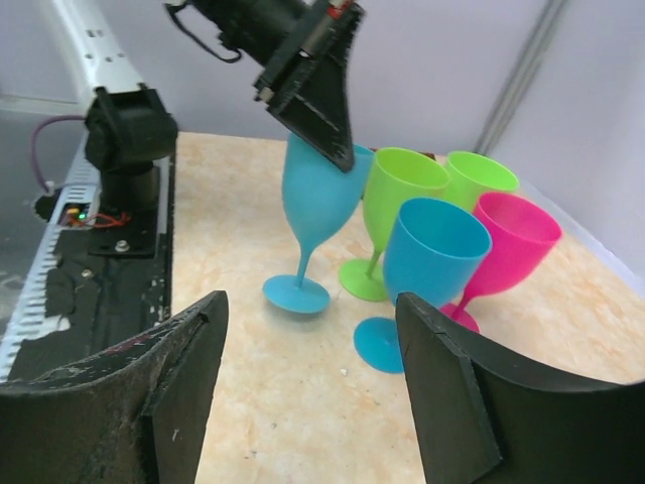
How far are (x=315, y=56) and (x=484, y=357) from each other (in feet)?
0.830

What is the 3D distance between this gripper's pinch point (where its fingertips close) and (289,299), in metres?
0.274

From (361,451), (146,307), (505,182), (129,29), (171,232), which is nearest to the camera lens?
(361,451)

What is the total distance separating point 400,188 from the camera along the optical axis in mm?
381

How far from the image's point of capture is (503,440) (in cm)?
6.5

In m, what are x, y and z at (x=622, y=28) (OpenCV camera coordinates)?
(0.530, -0.383, 0.691)

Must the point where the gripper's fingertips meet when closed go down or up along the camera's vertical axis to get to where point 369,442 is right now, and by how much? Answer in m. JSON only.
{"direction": "down", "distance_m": 0.153}

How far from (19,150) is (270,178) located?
0.356m

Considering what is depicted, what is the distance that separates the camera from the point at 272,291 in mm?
424

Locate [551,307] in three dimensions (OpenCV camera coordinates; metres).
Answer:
(0.324, 0.087, 0.553)

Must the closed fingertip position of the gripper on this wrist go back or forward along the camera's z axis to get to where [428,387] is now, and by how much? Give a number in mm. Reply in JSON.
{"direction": "back", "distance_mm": 42}

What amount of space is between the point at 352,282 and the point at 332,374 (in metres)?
0.135

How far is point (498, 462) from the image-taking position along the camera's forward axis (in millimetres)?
68

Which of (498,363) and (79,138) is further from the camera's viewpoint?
(79,138)

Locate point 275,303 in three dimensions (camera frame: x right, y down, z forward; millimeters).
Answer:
(-49, 60, 411)

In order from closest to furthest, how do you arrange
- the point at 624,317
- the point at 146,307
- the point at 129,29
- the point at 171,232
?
the point at 146,307 < the point at 171,232 < the point at 624,317 < the point at 129,29

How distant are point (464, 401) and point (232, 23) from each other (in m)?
0.291

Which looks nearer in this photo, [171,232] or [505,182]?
[505,182]

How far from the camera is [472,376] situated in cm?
7.8

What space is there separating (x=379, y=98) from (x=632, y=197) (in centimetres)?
50.1

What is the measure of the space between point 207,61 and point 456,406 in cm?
75.1

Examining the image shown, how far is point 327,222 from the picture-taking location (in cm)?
37.0

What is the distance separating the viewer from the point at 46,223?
1.492 ft

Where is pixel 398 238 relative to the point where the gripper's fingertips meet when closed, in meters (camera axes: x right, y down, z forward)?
(0.067, -0.026, 0.179)

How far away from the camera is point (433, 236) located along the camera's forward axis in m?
0.378

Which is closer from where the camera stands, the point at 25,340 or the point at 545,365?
the point at 545,365

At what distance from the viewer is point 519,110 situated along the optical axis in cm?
90.1
